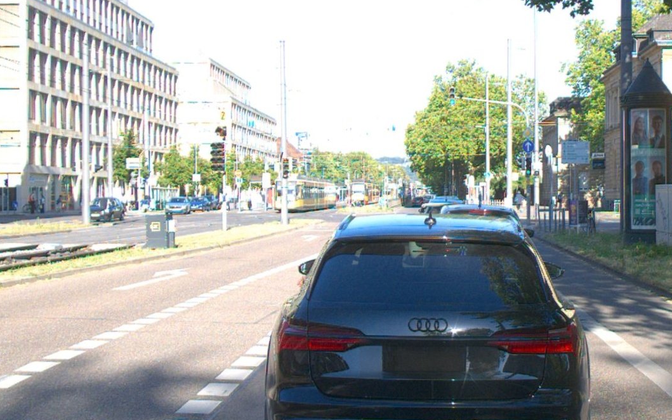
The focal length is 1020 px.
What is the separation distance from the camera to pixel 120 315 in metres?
13.5

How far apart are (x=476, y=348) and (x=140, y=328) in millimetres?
7622

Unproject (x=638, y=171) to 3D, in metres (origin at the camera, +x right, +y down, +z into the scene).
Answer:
(8.91, -1.08, 29.50)

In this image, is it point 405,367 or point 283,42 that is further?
point 283,42

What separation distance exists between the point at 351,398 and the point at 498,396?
2.42 ft

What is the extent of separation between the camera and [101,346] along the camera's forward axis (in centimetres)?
1076

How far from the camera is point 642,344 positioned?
1104 cm

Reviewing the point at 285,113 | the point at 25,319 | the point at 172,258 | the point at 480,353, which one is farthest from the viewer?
the point at 285,113

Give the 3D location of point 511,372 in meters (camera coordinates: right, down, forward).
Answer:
(0.89, 0.79, 5.15)

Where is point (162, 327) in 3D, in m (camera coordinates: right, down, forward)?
(-2.00, 1.31, 12.26)

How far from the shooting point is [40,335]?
1144 cm

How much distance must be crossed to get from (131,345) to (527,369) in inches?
258

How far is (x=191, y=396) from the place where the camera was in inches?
325

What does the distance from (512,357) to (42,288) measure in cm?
1325

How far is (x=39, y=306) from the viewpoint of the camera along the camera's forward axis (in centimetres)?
1475

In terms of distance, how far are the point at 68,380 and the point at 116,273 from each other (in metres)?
11.6

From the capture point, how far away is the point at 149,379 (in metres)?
8.89

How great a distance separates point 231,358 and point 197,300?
544 cm

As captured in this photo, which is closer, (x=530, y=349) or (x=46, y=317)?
(x=530, y=349)

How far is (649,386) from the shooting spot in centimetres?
845

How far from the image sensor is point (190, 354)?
10.2 m

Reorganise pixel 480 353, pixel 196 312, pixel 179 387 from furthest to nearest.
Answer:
pixel 196 312, pixel 179 387, pixel 480 353
